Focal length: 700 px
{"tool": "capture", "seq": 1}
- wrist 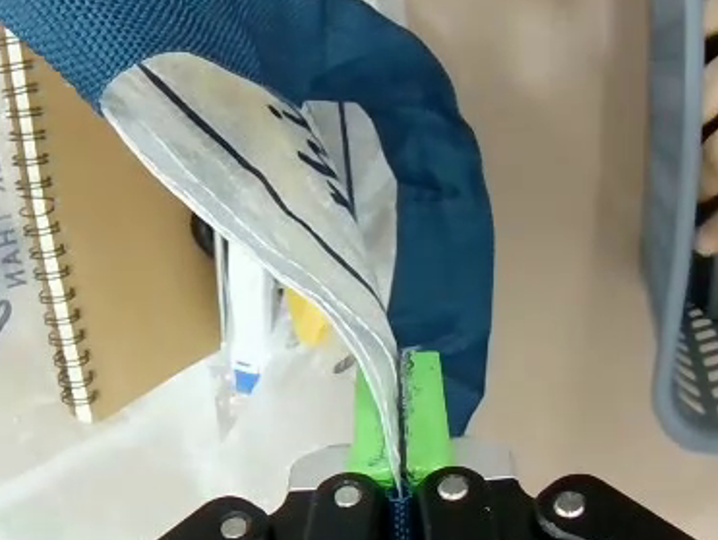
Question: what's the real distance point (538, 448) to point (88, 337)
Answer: ~25.2 cm.

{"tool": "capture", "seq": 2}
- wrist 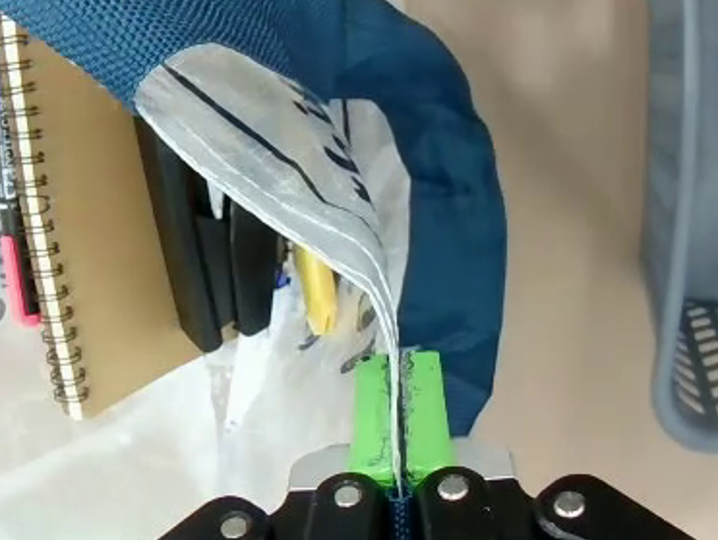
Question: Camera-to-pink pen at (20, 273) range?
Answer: ~25.3 cm.

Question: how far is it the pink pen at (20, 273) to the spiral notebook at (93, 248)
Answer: ~3.2 cm.

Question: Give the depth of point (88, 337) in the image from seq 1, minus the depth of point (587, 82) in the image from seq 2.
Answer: -5.8 cm.

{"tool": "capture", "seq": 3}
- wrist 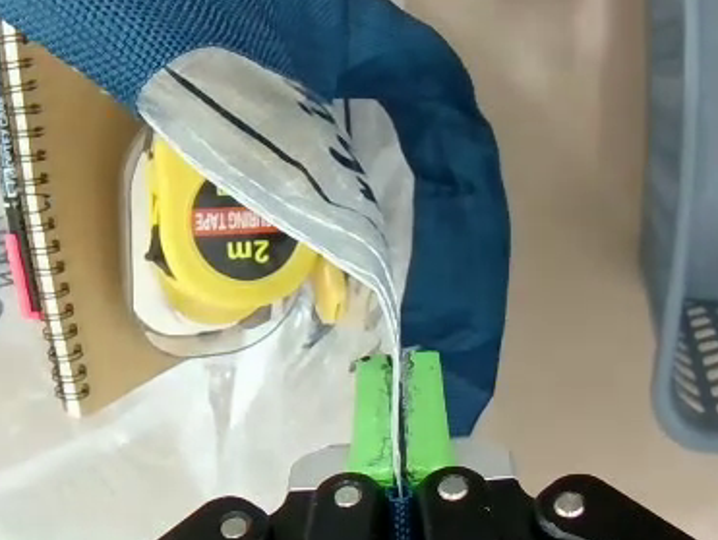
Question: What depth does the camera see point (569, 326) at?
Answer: ~35.9 cm.

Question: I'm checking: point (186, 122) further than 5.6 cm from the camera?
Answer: Yes.

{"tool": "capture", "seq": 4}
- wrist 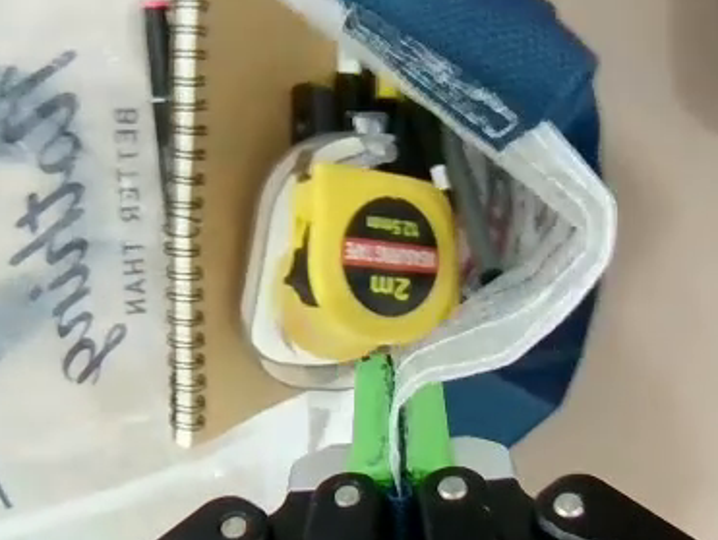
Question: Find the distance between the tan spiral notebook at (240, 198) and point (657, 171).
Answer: ~22.0 cm.

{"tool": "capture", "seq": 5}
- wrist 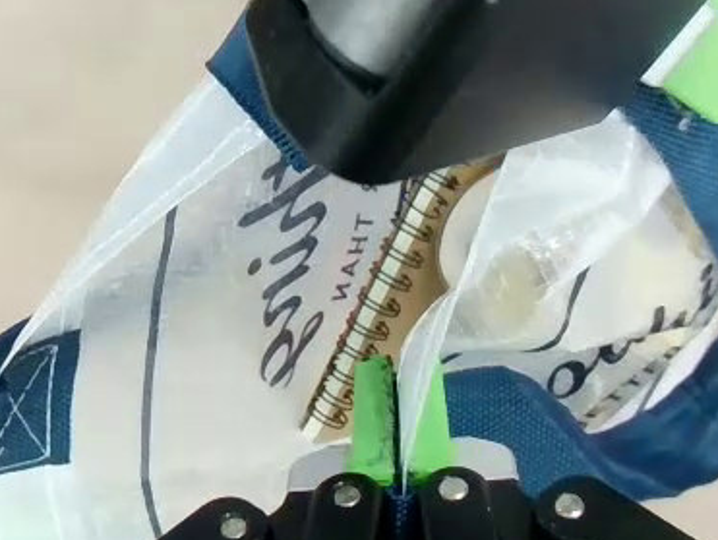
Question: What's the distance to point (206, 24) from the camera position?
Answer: ~33.7 cm.

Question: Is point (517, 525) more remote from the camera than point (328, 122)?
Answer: Yes.

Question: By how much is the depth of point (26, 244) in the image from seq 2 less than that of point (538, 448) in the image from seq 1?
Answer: 13.0 cm.

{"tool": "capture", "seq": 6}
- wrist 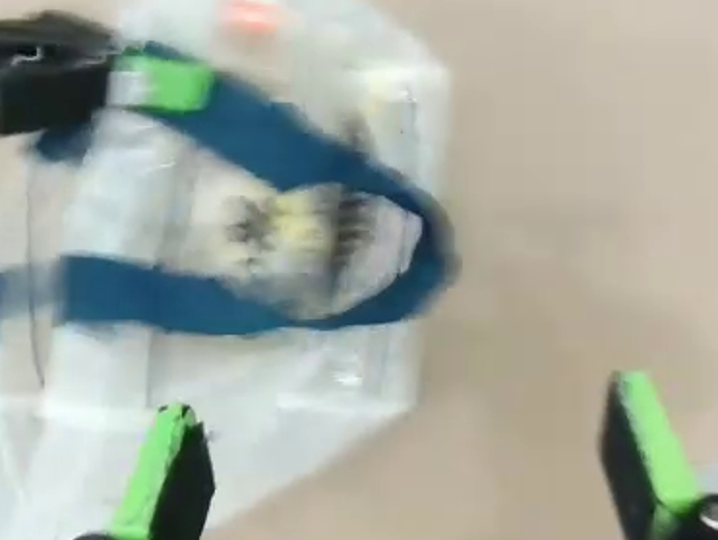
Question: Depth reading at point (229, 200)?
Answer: ~40.8 cm.

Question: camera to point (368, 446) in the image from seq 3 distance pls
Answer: ~12.2 cm.

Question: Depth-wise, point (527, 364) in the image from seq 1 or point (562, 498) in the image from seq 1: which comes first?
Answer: Point (562, 498) in the image from seq 1.

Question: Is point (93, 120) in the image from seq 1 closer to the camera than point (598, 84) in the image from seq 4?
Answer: Yes.

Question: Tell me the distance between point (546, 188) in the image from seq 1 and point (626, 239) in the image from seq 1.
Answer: ~5.0 cm.

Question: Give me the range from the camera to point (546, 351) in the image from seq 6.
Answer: ~47.1 cm.

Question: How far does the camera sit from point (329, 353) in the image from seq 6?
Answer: ~49.6 cm.

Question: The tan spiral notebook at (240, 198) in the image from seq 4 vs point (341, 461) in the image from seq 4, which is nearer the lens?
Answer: Point (341, 461) in the image from seq 4.

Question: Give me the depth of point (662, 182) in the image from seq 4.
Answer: ~34.7 cm.

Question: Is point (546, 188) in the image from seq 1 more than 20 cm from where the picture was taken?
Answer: Yes.

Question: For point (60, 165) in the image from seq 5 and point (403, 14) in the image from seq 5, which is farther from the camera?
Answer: Point (60, 165) in the image from seq 5.

